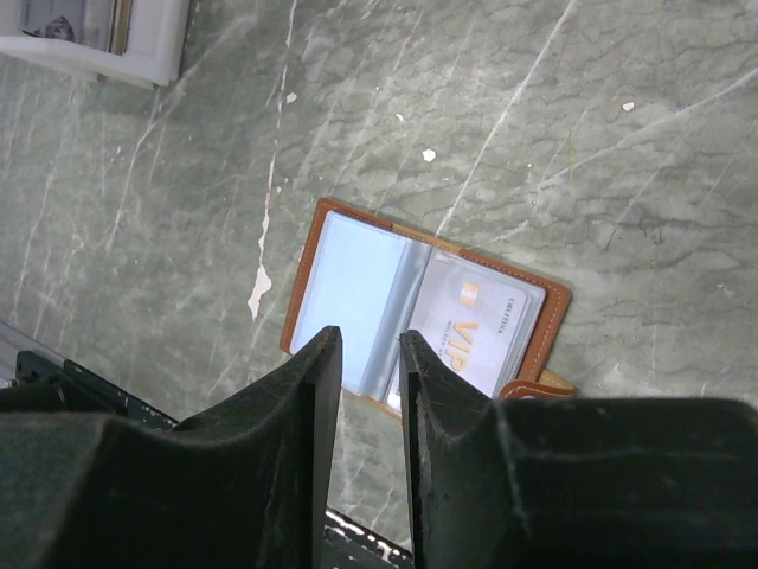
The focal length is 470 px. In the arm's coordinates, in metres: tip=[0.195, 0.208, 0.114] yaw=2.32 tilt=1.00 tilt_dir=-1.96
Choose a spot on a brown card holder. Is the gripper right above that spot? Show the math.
Brown card holder: pixel (357, 279)
Where the gripper would land: (485, 313)
Error right in the picture: about -0.076 m
Error up in the picture: about 0.016 m
Picture right, in the arm's axes = (cos(yaw), sin(yaw)) = (cos(2.32), sin(2.32)) = (-0.681, 0.732)
Picture up, in the arm's axes = (-sin(yaw), cos(yaw)) = (-0.732, -0.681)
Move = error right * picture right + error up * picture up = -0.076 * (-0.681, 0.732) + 0.016 * (-0.732, -0.681) = (0.040, -0.067) m
New position = tip + move = (0.195, 0.208) + (0.040, -0.067) = (0.235, 0.141) m
Distance to move = sqrt(0.040^2 + (-0.067)^2) = 0.078 m
Lined up (within 0.02 m)? 0.078 >= 0.02, so no
